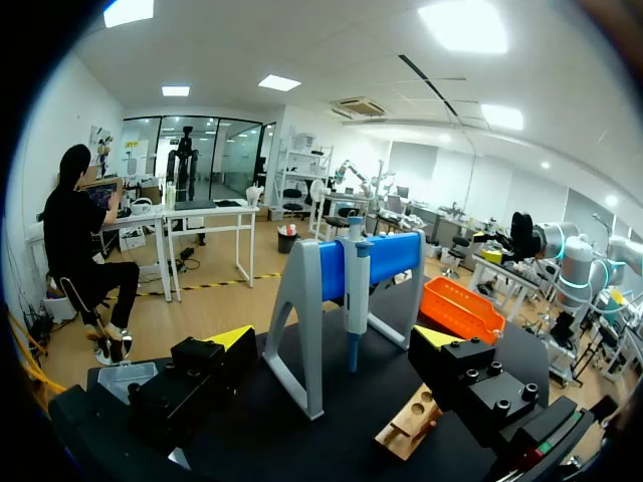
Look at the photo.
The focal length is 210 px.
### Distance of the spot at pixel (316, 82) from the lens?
I'd estimate 103.6 in.

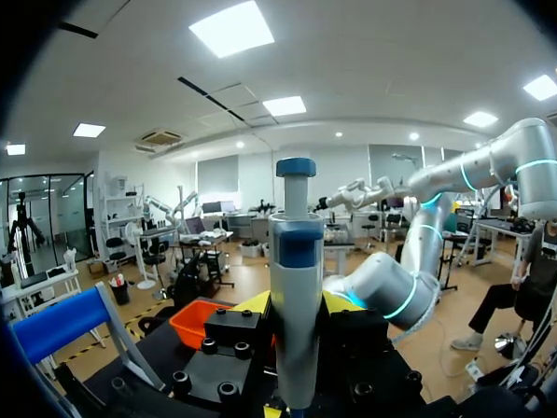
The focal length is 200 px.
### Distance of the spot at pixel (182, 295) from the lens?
I'd estimate 39.1 in.

